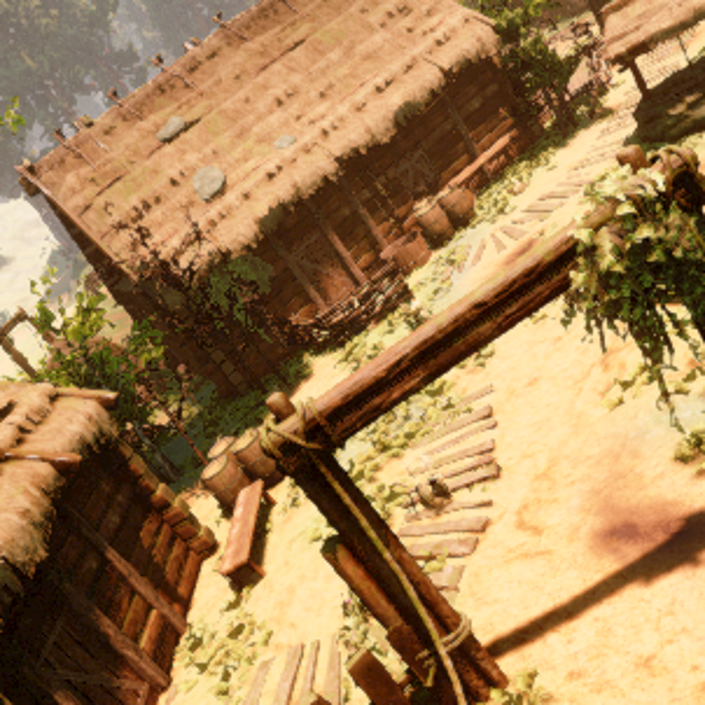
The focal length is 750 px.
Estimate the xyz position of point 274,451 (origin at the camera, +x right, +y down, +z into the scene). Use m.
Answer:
(-0.63, 0.80, 5.84)

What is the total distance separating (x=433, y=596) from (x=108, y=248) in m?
15.6

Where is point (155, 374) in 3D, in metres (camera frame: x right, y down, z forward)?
(-6.66, 0.82, 24.91)

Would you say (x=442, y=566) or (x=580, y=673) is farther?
(x=442, y=566)

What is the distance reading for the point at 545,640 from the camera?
293 inches

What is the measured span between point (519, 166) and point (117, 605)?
16.1 meters

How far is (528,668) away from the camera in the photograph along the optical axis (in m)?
7.23

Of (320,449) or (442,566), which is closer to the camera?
(320,449)

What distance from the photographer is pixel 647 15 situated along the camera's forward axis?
51.1 ft

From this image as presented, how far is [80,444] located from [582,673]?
7975 millimetres

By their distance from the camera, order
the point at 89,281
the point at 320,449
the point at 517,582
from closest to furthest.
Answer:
the point at 320,449 < the point at 517,582 < the point at 89,281

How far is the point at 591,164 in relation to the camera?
18.7 m

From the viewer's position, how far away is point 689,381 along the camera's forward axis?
946 cm

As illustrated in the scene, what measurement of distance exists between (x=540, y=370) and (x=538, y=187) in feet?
28.8

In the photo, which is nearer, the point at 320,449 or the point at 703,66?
the point at 320,449

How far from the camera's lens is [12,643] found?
850cm

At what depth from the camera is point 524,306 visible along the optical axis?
584 cm

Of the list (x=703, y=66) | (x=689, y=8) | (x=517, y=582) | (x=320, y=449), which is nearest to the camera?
(x=320, y=449)

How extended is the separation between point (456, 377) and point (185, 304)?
8.37m

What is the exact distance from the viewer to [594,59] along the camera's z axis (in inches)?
888

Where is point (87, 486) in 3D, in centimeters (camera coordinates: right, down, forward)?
(-420, 215, 1155)

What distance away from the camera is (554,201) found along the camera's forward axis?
1818 centimetres

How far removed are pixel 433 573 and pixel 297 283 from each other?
12534 millimetres
